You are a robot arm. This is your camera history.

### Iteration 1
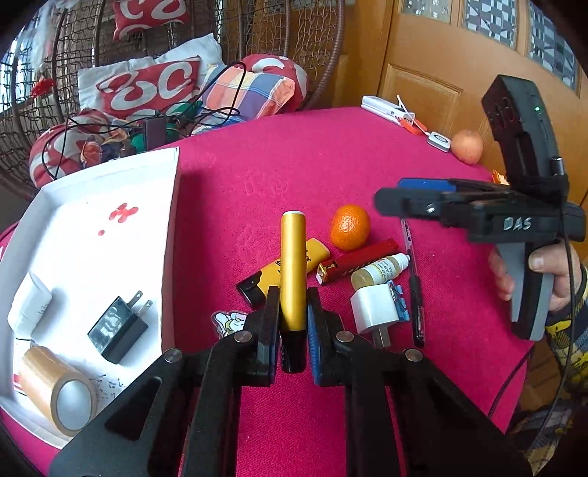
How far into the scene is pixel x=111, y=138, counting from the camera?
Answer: 36.7cm
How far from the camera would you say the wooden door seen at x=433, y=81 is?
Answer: 40.3cm

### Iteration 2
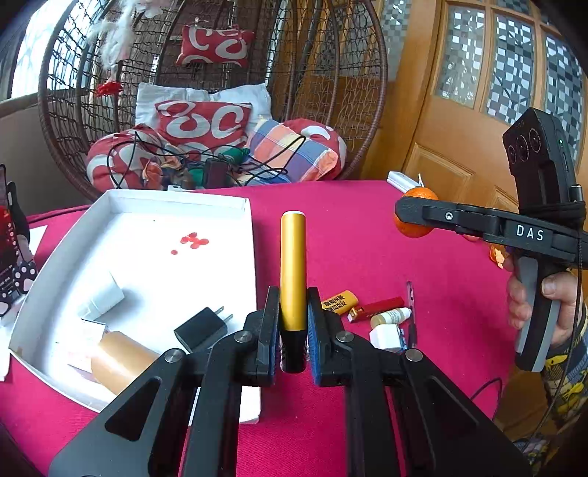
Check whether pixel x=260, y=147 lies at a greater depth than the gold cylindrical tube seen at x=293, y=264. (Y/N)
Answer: Y
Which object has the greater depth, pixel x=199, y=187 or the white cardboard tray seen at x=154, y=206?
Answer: pixel x=199, y=187
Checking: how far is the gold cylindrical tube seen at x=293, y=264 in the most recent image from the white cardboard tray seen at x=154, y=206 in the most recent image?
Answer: 31.1cm
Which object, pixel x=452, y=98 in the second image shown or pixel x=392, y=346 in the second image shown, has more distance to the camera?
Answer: pixel x=452, y=98 in the second image shown

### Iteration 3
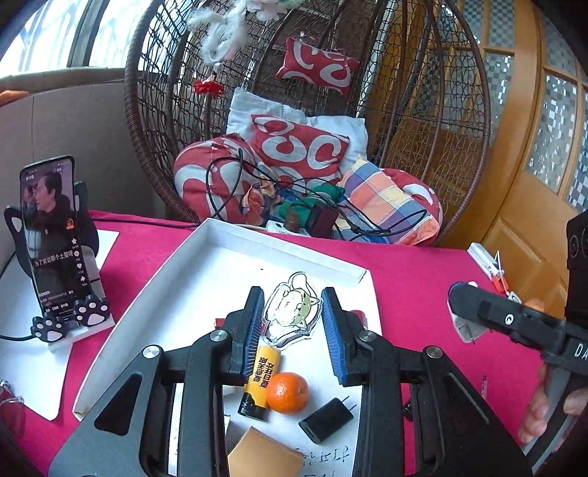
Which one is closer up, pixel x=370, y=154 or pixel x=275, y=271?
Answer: pixel x=275, y=271
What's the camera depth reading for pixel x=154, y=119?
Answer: 35.2cm
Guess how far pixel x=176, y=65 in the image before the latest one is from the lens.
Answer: 64.1cm
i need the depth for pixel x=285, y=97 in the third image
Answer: 82.1cm

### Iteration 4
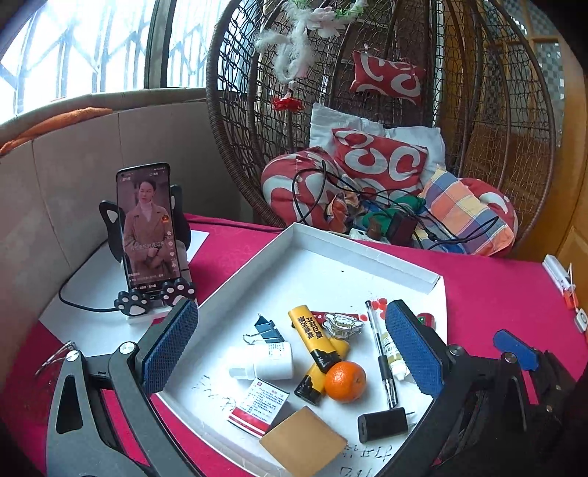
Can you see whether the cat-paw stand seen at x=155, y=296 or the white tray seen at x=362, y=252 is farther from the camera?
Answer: the white tray
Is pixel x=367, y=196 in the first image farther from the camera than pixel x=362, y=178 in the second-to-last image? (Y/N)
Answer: N
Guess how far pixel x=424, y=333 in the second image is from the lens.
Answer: 23.6cm
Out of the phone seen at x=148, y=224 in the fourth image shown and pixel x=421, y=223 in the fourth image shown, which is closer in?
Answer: the phone seen at x=148, y=224 in the fourth image shown
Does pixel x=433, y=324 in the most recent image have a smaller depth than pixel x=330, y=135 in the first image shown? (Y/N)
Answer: Y
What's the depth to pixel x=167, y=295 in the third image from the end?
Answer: 21.2cm
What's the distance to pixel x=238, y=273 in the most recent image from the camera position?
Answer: 25.7cm
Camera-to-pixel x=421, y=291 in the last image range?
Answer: 29.7cm
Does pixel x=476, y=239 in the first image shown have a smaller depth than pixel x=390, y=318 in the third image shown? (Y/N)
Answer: Y
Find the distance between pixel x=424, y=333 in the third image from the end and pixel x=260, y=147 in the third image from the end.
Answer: 66.6cm
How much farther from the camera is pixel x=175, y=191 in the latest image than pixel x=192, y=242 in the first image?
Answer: 6.1cm
